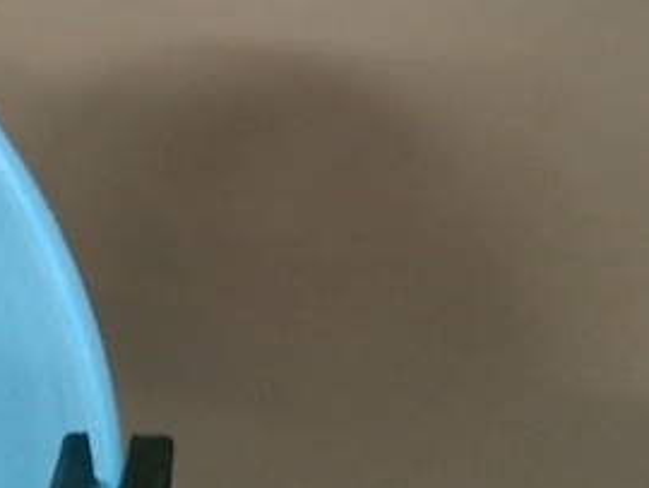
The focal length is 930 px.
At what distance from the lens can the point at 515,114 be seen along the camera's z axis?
26.2 centimetres

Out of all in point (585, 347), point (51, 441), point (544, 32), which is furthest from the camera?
point (585, 347)

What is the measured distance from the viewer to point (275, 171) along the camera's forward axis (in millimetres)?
285

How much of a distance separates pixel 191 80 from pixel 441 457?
0.137m

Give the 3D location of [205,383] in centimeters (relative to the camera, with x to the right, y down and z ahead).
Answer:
(-4.0, 4.6, 31.2)

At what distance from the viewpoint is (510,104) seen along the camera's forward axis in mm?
261

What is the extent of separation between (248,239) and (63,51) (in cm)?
8.7

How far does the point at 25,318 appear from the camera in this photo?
0.517ft

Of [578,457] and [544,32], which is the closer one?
[544,32]

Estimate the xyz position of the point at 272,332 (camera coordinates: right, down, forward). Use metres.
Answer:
(-0.017, 0.028, 0.300)

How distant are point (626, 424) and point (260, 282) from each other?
4.35 inches

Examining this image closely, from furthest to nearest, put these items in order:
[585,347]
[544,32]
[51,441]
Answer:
[585,347] > [544,32] > [51,441]

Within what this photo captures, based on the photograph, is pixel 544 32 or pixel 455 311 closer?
pixel 544 32

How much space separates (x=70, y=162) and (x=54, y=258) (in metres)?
0.171

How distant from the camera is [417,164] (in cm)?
27.3

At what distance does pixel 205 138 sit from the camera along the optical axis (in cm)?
28.9

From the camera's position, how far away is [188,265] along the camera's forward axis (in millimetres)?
302

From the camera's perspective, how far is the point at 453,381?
28.7cm

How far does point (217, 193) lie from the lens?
29.3cm

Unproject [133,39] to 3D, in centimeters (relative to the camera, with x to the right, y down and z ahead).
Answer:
(-6.1, -6.5, 28.7)

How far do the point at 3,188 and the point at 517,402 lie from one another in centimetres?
18.4

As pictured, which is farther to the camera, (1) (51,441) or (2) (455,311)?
(2) (455,311)

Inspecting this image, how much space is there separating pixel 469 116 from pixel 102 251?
0.129 metres
